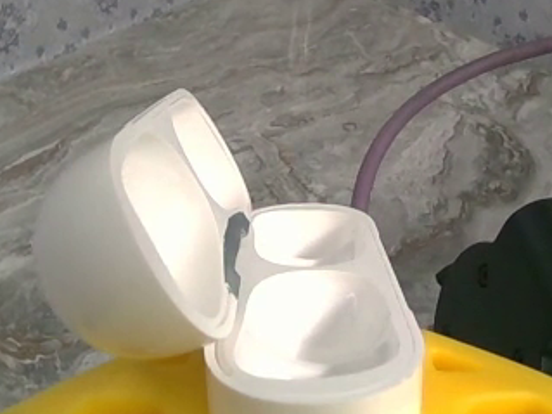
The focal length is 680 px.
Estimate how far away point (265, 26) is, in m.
0.73
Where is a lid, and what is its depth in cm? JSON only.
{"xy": [142, 222], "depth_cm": 5.7}
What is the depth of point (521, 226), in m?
0.17
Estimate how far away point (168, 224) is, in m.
0.07
